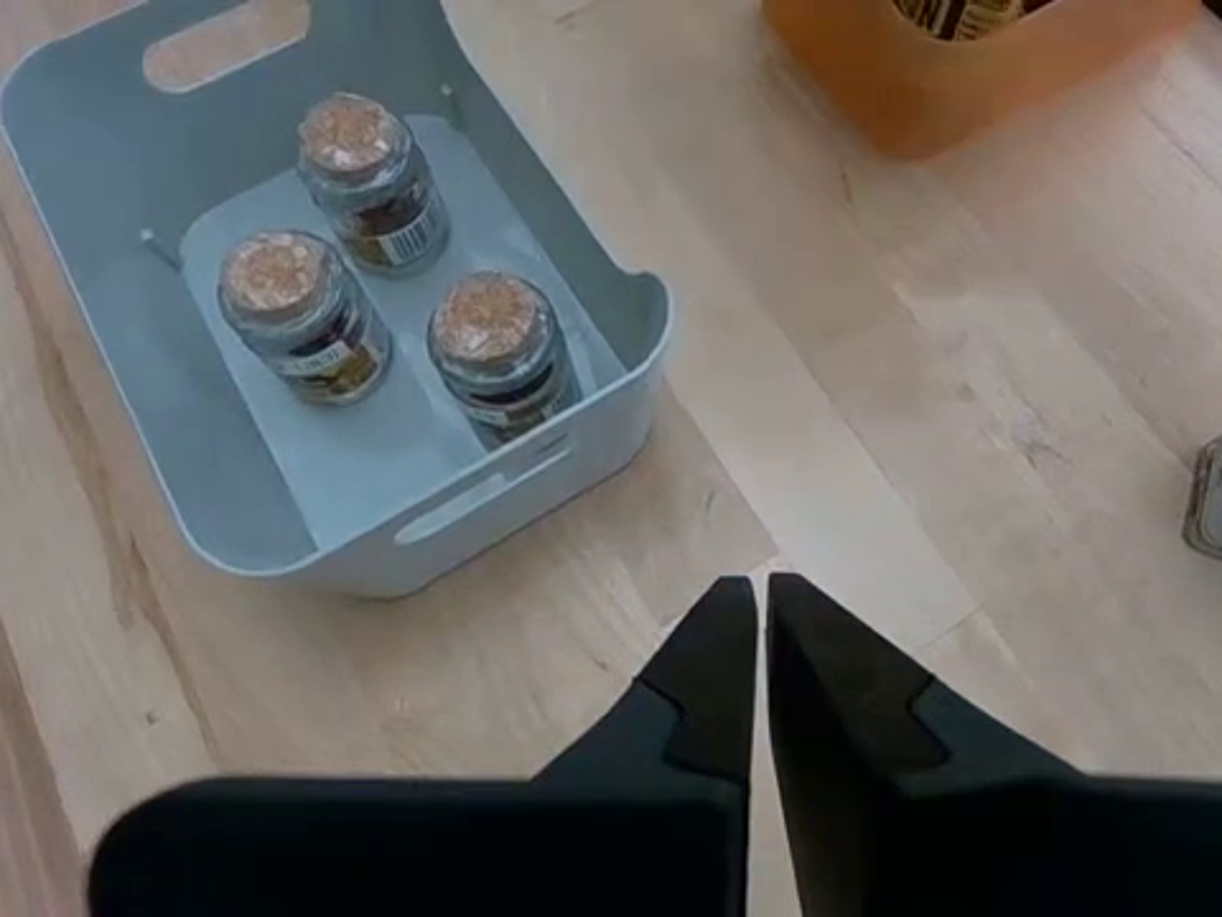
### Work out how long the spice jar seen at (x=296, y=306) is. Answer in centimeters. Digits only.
6

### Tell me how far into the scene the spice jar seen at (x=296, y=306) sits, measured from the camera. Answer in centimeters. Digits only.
25

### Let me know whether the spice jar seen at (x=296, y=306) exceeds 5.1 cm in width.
no

